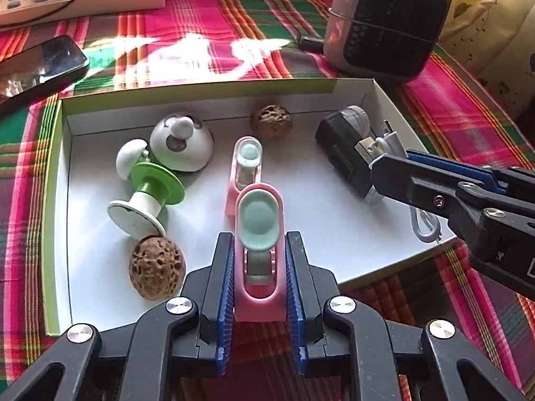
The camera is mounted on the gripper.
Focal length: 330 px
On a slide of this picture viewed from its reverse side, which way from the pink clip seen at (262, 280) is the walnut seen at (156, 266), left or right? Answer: right
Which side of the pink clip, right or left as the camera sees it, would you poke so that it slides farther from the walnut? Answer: left
